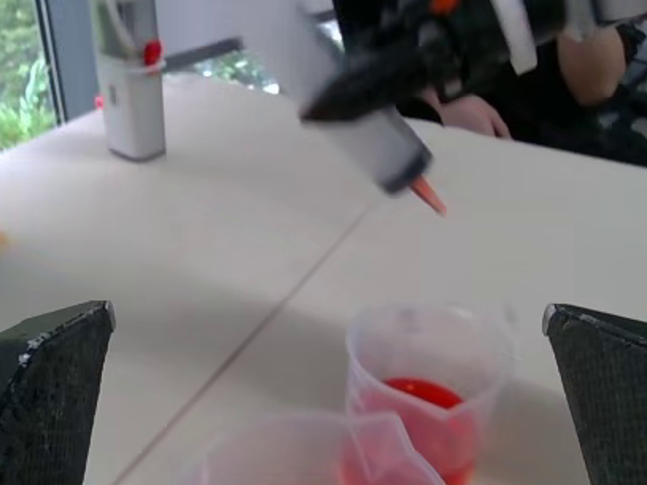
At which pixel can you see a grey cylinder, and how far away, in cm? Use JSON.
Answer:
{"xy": [126, 51], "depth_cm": 55.8}

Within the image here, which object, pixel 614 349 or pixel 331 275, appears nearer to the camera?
pixel 614 349

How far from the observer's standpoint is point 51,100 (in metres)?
1.022

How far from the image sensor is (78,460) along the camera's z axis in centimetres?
8.0

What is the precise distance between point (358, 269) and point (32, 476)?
0.416 meters

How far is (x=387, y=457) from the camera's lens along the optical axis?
0.225 metres

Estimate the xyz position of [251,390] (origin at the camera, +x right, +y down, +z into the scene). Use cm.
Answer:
(-4.2, 8.7, 36.1)

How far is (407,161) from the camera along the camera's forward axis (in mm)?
339

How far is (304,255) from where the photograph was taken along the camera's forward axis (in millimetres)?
486

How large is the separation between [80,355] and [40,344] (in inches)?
0.44

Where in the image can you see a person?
(479, 113)

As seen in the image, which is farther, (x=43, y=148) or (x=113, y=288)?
(x=43, y=148)

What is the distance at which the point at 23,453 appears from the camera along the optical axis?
6.5 cm

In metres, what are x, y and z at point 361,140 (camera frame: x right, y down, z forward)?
(0.020, -0.053, 0.338)

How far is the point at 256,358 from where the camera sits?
1.261 feet

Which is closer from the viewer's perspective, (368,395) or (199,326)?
(368,395)

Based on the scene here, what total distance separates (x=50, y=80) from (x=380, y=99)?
0.873m

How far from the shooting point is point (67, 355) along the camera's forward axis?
7.9 centimetres

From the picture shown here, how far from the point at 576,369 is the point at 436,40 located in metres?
0.233
